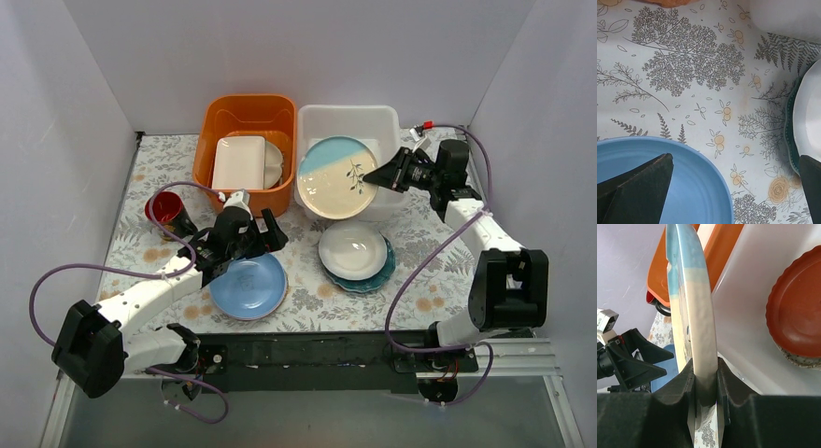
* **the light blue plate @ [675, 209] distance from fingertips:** 10.7 cm.
